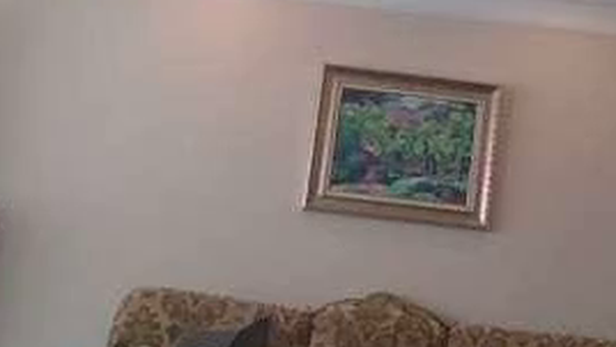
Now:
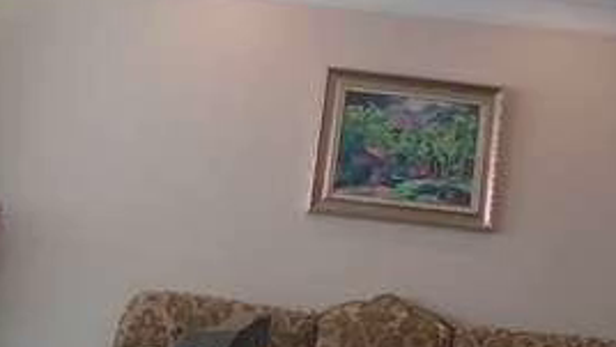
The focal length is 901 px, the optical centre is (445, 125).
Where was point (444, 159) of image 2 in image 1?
[440, 157]
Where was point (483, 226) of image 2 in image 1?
[479, 224]
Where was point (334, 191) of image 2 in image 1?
[330, 189]
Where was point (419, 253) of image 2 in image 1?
[414, 252]
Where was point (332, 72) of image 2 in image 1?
[328, 69]
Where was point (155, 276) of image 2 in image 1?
[149, 274]
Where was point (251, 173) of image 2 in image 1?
[247, 170]
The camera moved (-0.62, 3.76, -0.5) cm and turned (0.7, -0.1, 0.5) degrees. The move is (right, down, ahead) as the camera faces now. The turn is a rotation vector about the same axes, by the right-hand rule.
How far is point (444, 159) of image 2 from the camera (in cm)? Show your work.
Same point in image 1: (440, 157)
Lens distortion: small
Without the rotation = (440, 157) rotated by (-0.7, 0.1, -0.5) degrees = (442, 168)
Parallax in y = 168 - 159 = 9 px, too small to triangulate
Estimated depth: about 381.8 cm
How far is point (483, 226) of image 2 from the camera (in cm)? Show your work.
Same point in image 1: (479, 224)
Lens distortion: small
Without the rotation = (479, 224) rotated by (-0.7, 0.1, -0.5) degrees = (482, 235)
Parallax in y = 235 - 226 = 9 px, too small to triangulate
Estimated depth: about 375.1 cm
